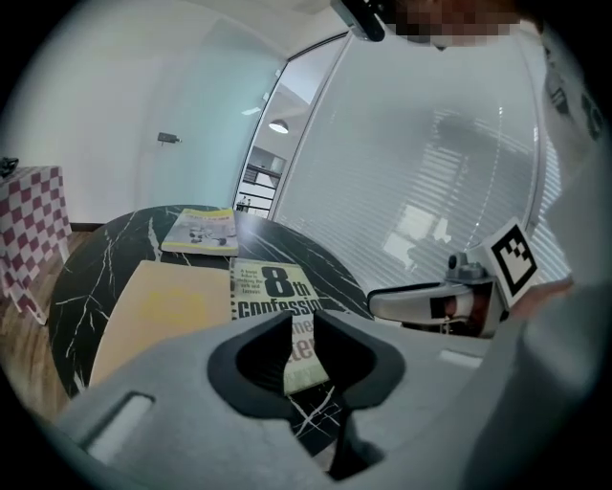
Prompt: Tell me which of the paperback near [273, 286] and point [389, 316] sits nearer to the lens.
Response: Point [389, 316]

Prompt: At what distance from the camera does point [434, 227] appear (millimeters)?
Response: 385 millimeters

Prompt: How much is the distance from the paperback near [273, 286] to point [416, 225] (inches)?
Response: 19.3 inches

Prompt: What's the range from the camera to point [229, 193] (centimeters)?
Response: 151.2 centimeters

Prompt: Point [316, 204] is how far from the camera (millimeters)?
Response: 717 millimeters

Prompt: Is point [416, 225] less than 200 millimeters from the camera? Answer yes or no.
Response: No

